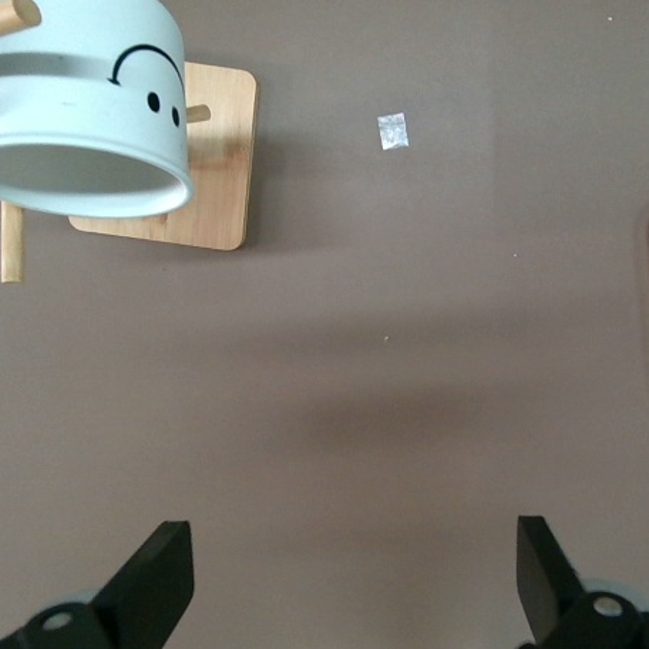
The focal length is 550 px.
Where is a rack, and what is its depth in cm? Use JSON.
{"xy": [217, 160], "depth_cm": 49.6}
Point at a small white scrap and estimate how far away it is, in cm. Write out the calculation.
Location: (392, 133)
Opposite edges: (390, 114), (396, 149)
Apparent size = sqrt((396 - 390)^2 + (149 - 114)^2) = 36 px
Real size: about 3.2 cm
Depth = focal length * real size / apparent size = 550 * 3.2 / 36 = 48.9 cm
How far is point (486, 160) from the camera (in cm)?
50.8
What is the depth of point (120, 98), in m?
0.227
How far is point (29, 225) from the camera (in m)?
0.512
